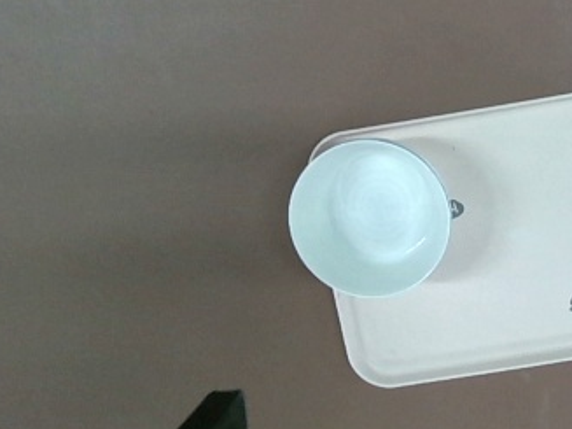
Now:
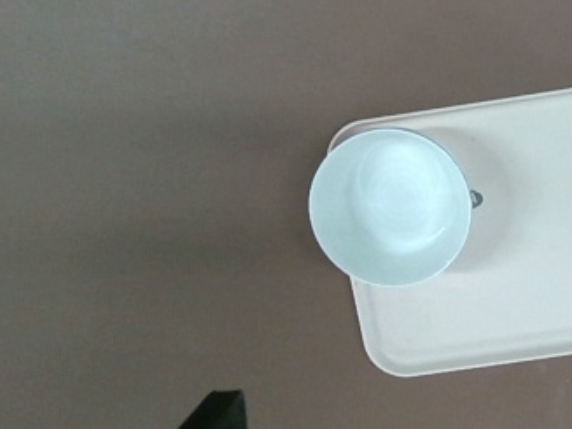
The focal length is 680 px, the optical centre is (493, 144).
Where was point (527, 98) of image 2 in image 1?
[506, 108]
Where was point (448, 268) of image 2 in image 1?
[429, 278]
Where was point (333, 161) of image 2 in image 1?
[313, 173]
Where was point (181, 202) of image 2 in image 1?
[164, 215]
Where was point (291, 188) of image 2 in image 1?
[273, 200]
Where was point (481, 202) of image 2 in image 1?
[463, 211]
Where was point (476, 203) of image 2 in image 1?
[457, 213]
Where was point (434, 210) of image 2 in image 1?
[415, 221]
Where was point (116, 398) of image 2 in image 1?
[101, 412]
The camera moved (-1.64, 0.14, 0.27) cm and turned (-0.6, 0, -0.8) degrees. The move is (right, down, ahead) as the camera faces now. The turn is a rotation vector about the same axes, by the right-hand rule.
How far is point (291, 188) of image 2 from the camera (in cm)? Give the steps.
Same point in image 1: (273, 200)
Lens distortion: small
With the camera's turn undone = (273, 200) rotated by (0.6, 0, 0.8) degrees = (272, 190)
Shift in x = 272 − 291 = -19 px
Pixels from centre = 272 − 493 = -221 px
Depth = (focal length × move right − pixels from centre × move ahead) / shift = (680 × (-1.64) − (-221) × 0.27) / (-19) = (-1115.2 − (-59.67)) / (-19) = -1055.53 / (-19) = 55.6 cm
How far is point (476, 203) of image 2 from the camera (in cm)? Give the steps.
Same point in image 1: (457, 213)
Lens distortion: small
With the camera's turn undone = (457, 213) rotated by (0.6, 0, 0.8) degrees = (456, 205)
Shift in x = 456 − 476 = -20 px
Pixels from centre = 456 − 493 = -37 px
Depth = (focal length × move right − pixels from centre × move ahead) / shift = (680 × (-1.64) − (-37) × 0.27) / (-20) = (-1115.2 − (-9.99)) / (-20) = -1105.21 / (-20) = 55.3 cm
